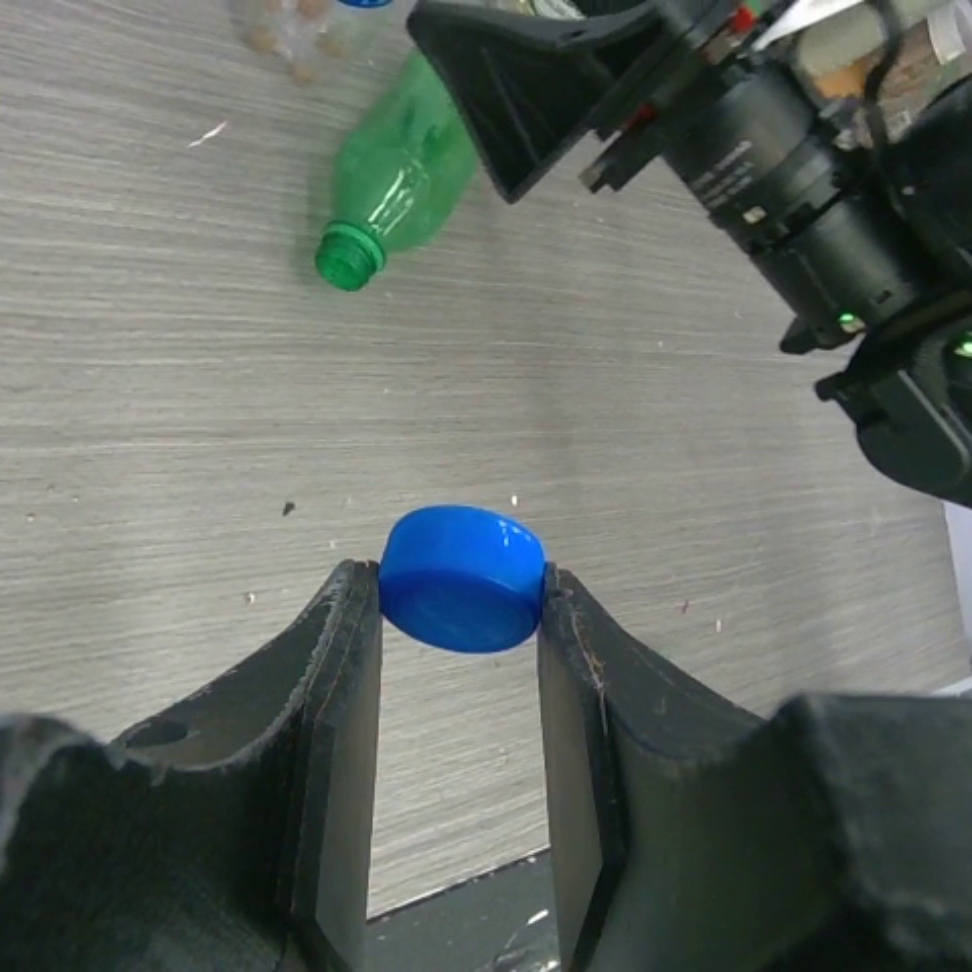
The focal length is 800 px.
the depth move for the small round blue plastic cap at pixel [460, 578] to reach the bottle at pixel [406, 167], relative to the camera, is farther
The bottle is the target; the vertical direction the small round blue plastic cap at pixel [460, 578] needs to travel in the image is up.
